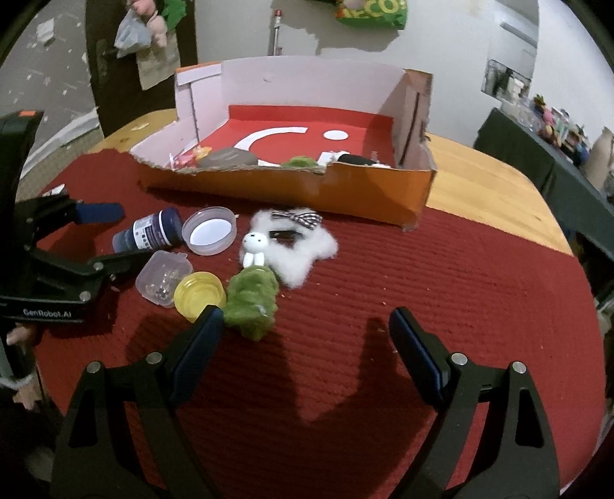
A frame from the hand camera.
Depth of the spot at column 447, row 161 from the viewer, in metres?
Roughly 0.283 metres

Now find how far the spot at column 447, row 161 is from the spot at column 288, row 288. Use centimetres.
Roughly 29.8 centimetres

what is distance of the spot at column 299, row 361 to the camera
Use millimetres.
Roughly 111 millimetres

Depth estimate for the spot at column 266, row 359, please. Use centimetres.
Roughly 11.1 centimetres

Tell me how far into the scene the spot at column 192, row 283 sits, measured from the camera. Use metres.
Roughly 0.125 metres

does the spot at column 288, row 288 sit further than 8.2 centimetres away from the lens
Yes

